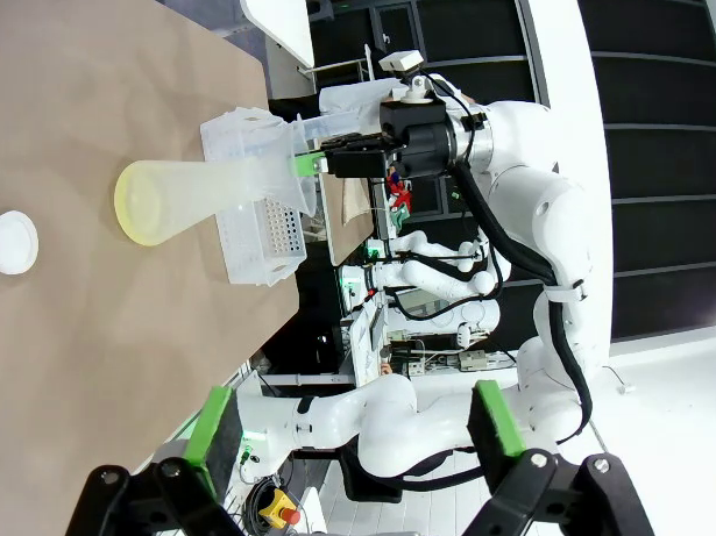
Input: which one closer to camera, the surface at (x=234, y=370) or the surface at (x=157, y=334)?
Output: surface at (x=157, y=334)
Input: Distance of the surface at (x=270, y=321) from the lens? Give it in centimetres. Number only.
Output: 81.0
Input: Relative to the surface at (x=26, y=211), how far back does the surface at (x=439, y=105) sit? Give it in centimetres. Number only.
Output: 15.1
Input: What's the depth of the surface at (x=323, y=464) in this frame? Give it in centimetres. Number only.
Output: 328.1
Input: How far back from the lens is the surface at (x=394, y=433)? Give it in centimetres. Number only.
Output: 71.9
